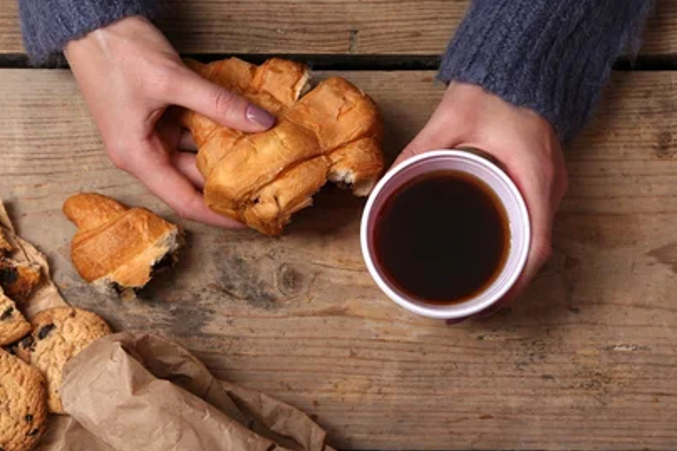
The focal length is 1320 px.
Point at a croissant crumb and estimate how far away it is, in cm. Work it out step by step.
Pixel: (119, 243)
Edge pixels: (62, 212), (168, 269)
Apparent size = √((168 - 62)² + (269 - 212)²) = 120 px
Physical size ≈ 6.8 cm
Depth = focal length · physical size / apparent size = 1320 · 6.8 / 120 = 74.8 cm
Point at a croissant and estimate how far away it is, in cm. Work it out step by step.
Pixel: (287, 146)
Edge pixels: (198, 158), (381, 126)
Apparent size = √((381 - 198)² + (158 - 126)²) = 186 px
Physical size ≈ 10.1 cm
Depth = focal length · physical size / apparent size = 1320 · 10.1 / 186 = 71.7 cm
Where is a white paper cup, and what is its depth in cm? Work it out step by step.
Pixel: (495, 186)
Edge pixels: (408, 160), (498, 300)
Apparent size = √((498 - 408)² + (300 - 160)²) = 166 px
Physical size ≈ 8.6 cm
Depth = focal length · physical size / apparent size = 1320 · 8.6 / 166 = 68.4 cm
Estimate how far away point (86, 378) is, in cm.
69.8
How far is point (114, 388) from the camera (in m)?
0.69
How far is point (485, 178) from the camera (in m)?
0.68
